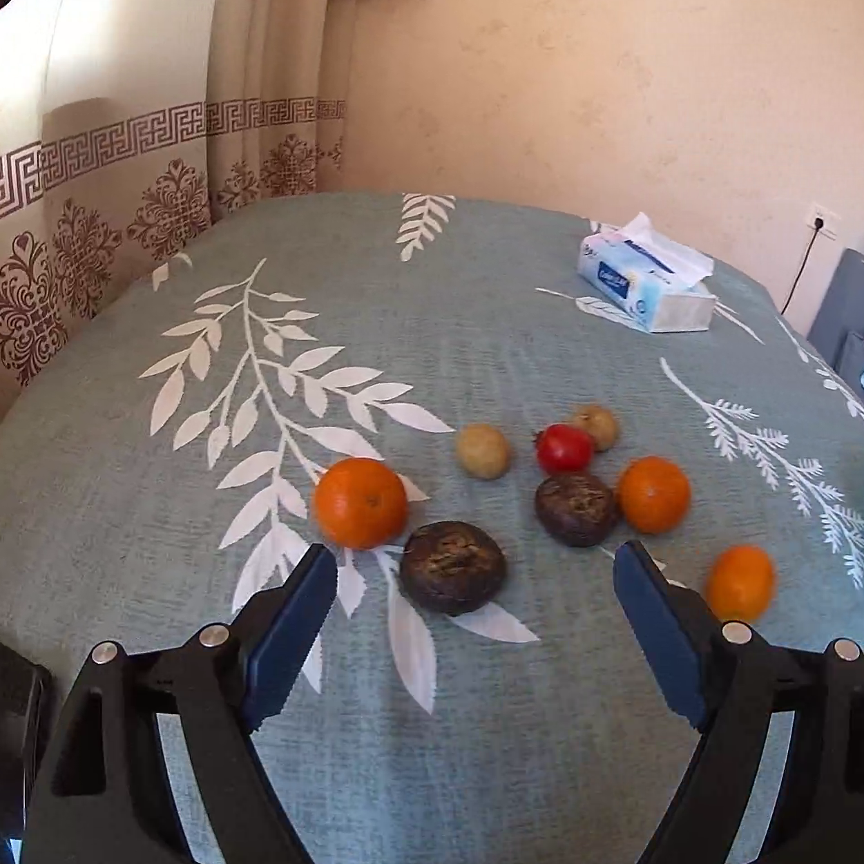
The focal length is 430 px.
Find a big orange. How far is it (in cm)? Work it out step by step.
Pixel: (361, 503)
Edges: (314, 518), (405, 488)
Size in pixels = sqrt((405 - 314)^2 + (518 - 488)^2) = 96 px
Real size ≈ 3.9 cm
Depth = focal length * real size / size in pixels = 430 * 3.9 / 96 = 17.5 cm
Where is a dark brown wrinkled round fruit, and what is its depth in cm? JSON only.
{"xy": [452, 566], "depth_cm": 15.4}
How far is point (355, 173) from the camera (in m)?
0.930
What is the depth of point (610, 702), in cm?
13.8
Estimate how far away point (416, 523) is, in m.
0.189
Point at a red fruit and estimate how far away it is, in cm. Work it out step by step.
Pixel: (564, 449)
Edges: (536, 451), (594, 444)
Size in pixels = sqrt((594 - 536)^2 + (451 - 444)^2) = 58 px
Real size ≈ 3.1 cm
Depth = focal length * real size / size in pixels = 430 * 3.1 / 58 = 23.0 cm
